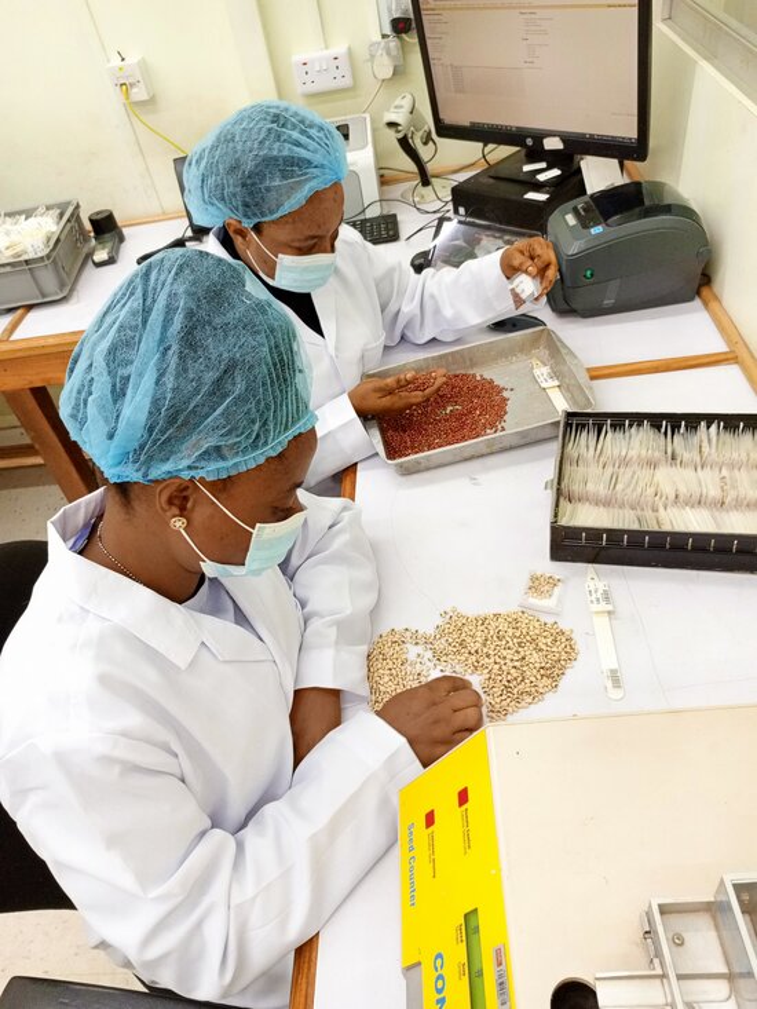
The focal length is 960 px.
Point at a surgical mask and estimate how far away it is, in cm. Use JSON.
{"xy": [259, 544], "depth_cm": 113.8}
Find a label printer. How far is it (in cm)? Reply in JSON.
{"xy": [626, 249], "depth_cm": 169.7}
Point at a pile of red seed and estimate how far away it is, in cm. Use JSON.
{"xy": [446, 416], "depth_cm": 159.5}
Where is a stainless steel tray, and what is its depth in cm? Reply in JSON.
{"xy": [508, 376], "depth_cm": 167.1}
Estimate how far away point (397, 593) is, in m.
1.366
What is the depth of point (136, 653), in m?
1.090
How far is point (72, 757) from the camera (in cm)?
99.7
